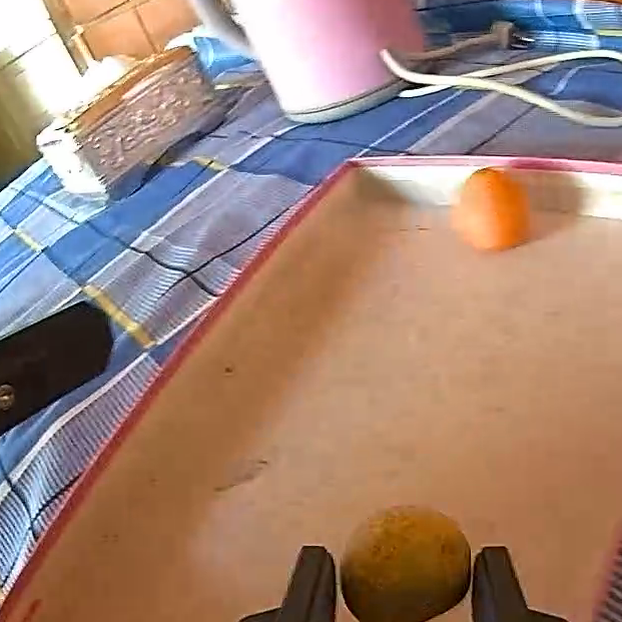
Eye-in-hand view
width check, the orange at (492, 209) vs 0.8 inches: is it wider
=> yes
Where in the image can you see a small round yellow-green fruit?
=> (407, 568)
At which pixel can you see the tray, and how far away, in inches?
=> (367, 383), 10 inches
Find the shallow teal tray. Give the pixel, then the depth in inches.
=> I can't see the shallow teal tray here.
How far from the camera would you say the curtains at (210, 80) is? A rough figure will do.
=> This photo doesn't show any curtains.
